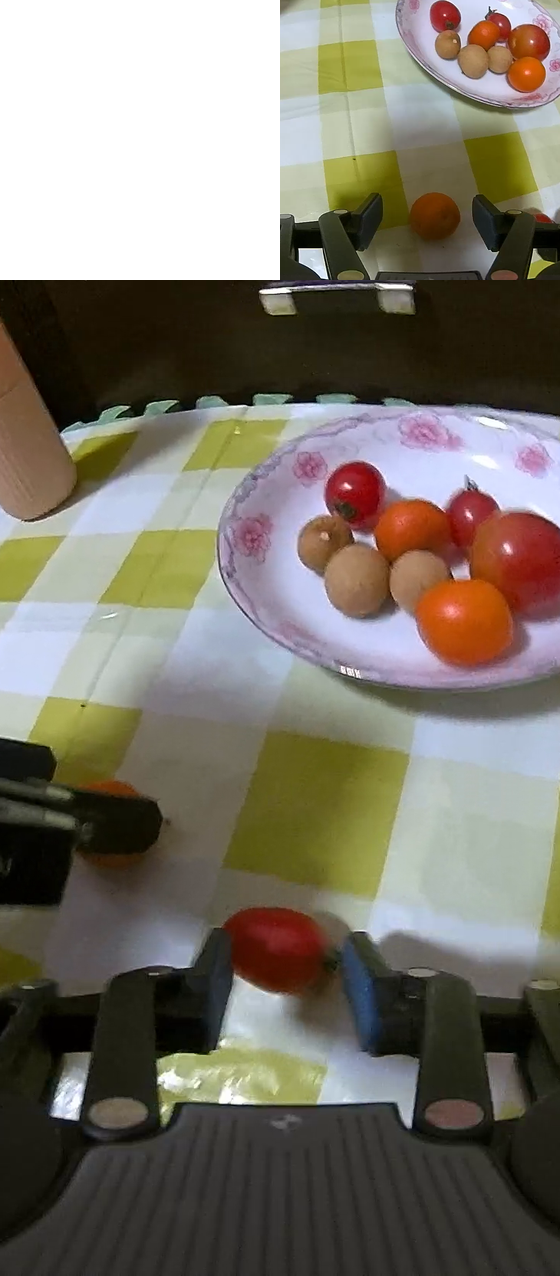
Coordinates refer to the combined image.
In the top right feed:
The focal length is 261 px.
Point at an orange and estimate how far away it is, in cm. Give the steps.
Location: (435, 215)
Endpoints: (409, 220), (460, 212)
Size in the image = sqrt((460 - 409)^2 + (220 - 212)^2) = 52 px
Actual size ≈ 3.4 cm
Distance = focal length * actual size / size in the image = 261 * 3.4 / 52 = 17.1 cm
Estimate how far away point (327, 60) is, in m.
0.213
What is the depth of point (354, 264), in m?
0.068
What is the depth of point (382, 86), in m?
0.215
